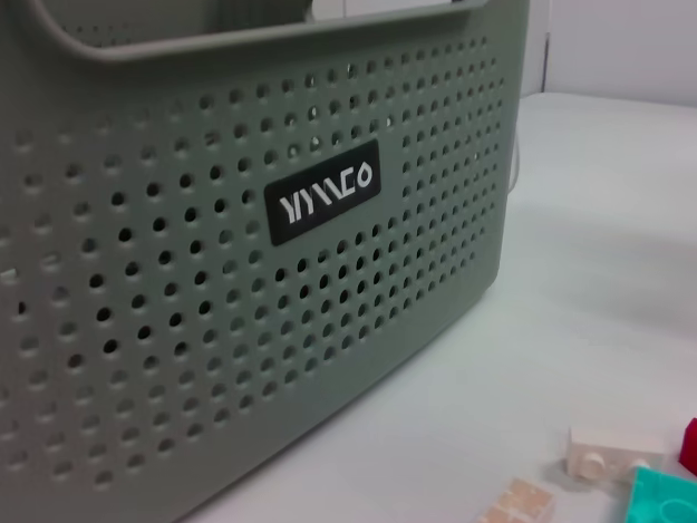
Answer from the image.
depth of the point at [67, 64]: 15.7 cm.
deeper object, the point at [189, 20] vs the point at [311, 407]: The point at [189, 20].
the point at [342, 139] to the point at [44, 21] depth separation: 9.0 cm.
